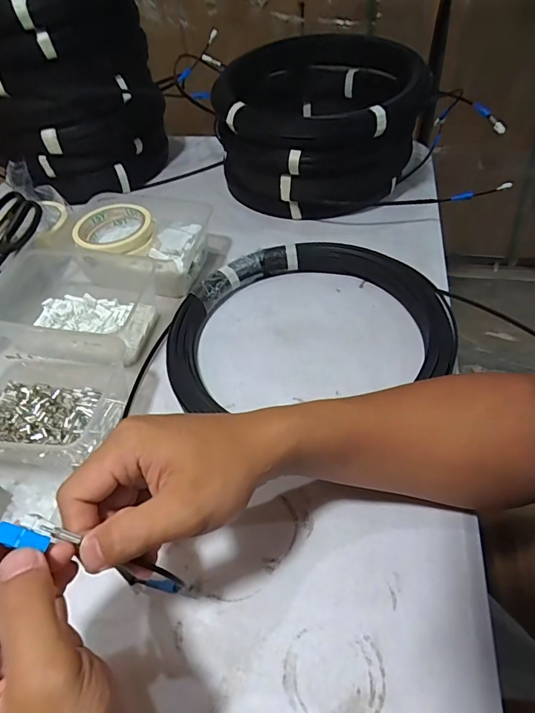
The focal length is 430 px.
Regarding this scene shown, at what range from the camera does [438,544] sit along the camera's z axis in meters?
0.327

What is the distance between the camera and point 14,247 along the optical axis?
1.675 feet

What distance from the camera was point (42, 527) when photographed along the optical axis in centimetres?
21.4

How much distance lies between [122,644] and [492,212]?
145.7 cm

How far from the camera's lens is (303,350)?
467 millimetres

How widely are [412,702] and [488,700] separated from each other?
46 millimetres

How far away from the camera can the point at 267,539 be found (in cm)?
34.3

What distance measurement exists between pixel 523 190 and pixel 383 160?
97.7 centimetres

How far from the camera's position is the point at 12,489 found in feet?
1.254

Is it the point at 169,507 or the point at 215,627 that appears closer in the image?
the point at 169,507

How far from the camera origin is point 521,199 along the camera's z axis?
129.4 centimetres

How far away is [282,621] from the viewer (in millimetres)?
305

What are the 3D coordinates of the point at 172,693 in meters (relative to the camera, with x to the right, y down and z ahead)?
(-0.063, 0.222, 0.282)

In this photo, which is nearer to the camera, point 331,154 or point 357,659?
point 357,659

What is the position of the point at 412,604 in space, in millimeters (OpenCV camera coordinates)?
(102, 175, 302)

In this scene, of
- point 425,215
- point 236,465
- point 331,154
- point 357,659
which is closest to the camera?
point 236,465

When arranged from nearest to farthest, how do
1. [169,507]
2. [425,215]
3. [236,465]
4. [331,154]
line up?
[169,507] → [236,465] → [331,154] → [425,215]

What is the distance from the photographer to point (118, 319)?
0.498 meters

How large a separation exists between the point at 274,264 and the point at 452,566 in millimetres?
369

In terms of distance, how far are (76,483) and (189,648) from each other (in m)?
0.161

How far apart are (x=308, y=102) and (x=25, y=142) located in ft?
1.456

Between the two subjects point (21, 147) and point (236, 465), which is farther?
point (21, 147)

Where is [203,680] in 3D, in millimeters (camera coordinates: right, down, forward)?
(-43, 217, 287)
